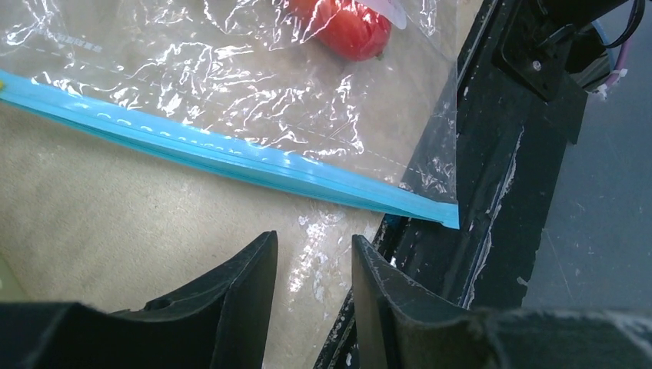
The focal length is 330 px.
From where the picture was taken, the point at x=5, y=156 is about 15.0 cm away.
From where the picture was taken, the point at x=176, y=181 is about 17.6 cm away.
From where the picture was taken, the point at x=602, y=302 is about 27.5 cm away.
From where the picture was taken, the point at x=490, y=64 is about 28.4 cm away.
